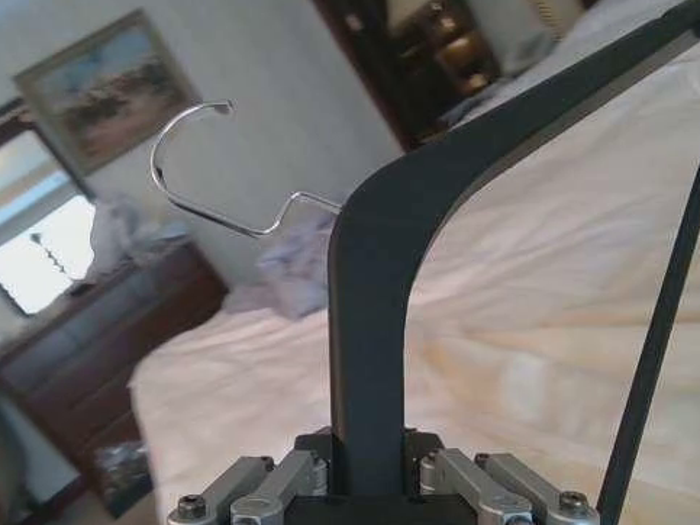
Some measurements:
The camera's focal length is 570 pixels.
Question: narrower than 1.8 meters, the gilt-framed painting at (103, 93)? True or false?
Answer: true

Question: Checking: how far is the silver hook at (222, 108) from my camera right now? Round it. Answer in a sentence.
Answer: It's about 3.4 meters away.

